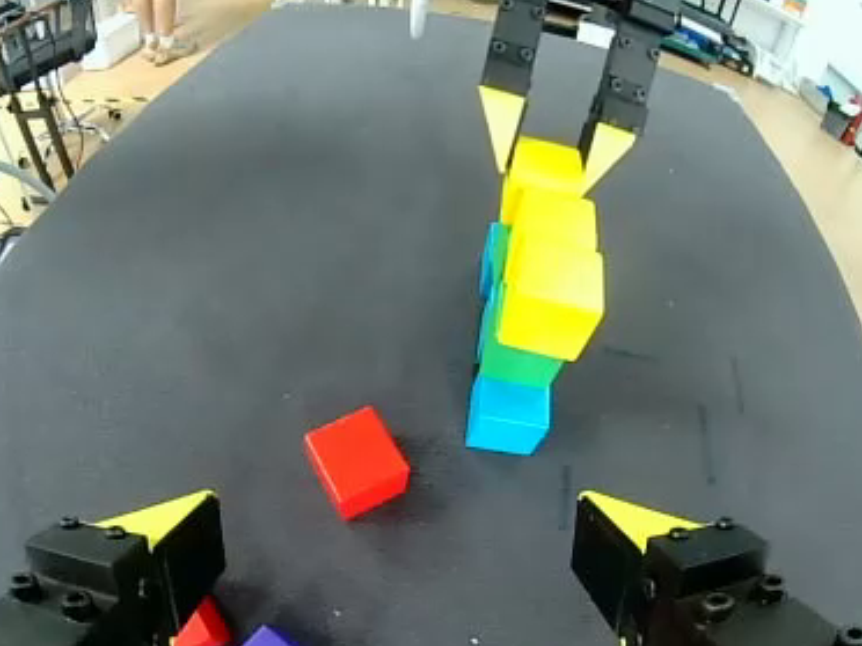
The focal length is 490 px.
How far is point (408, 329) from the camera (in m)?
0.250
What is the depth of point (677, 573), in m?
0.062
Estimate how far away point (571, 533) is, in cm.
19.1
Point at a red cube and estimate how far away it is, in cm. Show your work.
Position in the image: (358, 461)
Opposite edges: (321, 481), (394, 442)
Size in the image = sqrt((394 - 321)**2 + (481 - 442)**2) = 83 px
Physical size ~ 3.1 cm
Depth = focal length * physical size / size in the image = 490 * 3.1 / 83 = 18.3 cm
